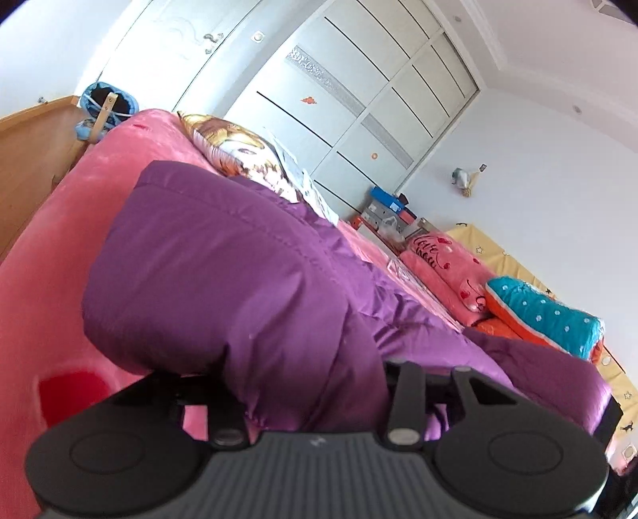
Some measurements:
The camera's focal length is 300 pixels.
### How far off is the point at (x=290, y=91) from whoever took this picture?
Estimated at 1847 mm.

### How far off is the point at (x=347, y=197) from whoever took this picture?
Estimated at 2610 mm.

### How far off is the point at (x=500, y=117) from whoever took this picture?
Estimated at 2057 mm.

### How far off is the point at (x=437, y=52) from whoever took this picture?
Estimated at 1921 mm.

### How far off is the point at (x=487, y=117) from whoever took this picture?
Estimated at 2162 mm.

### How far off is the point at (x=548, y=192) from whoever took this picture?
Estimated at 1629 mm.

